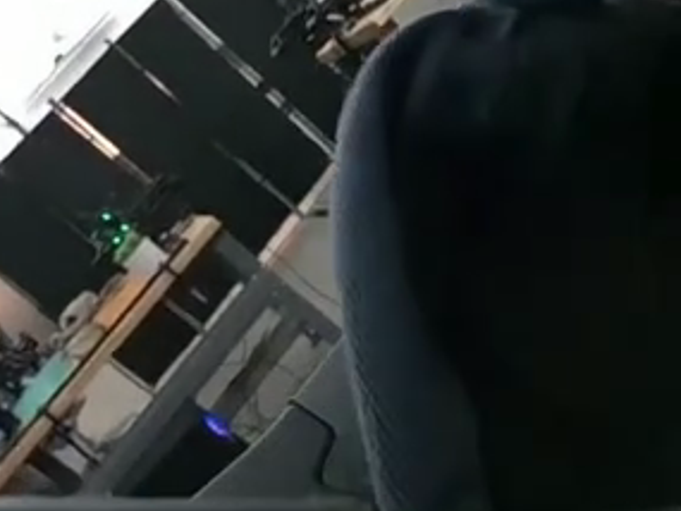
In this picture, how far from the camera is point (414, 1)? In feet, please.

approximately 11.1 feet

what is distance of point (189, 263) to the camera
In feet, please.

approximately 9.5 feet

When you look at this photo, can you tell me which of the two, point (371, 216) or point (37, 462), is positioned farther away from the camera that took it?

point (37, 462)

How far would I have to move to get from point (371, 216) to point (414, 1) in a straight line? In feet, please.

approximately 11.5 feet

